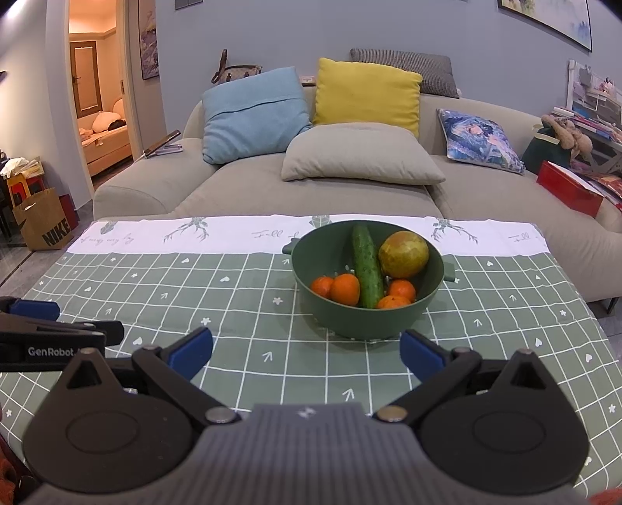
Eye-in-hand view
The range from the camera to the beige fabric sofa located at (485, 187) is 0.786 meters.
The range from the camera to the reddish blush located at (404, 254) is 0.363 meters.
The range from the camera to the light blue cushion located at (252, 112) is 1.048 meters.
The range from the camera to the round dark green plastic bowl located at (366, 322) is 0.310 meters.
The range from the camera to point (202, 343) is 0.114 meters.
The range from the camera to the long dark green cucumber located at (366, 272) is 0.387 meters.
